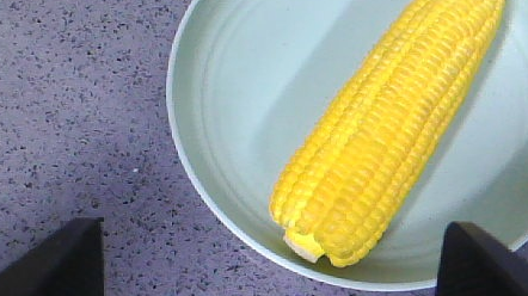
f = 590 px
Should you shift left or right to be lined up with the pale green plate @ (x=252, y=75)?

left

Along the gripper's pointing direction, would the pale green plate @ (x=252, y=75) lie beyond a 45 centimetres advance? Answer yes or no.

no

